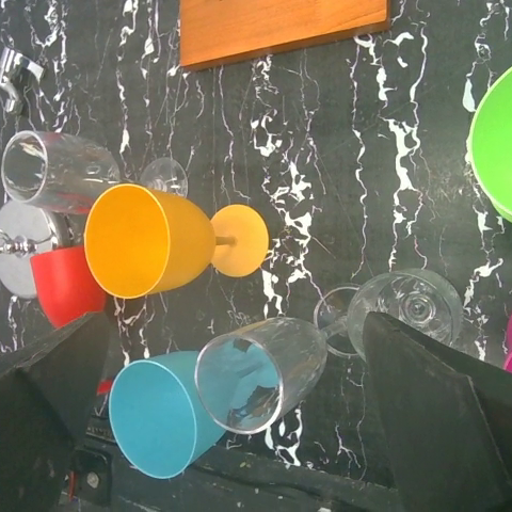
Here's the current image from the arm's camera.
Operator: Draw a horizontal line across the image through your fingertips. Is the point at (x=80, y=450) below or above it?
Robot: below
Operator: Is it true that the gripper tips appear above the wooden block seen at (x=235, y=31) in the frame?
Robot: no
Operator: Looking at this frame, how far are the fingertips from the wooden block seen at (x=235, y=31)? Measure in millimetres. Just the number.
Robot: 387
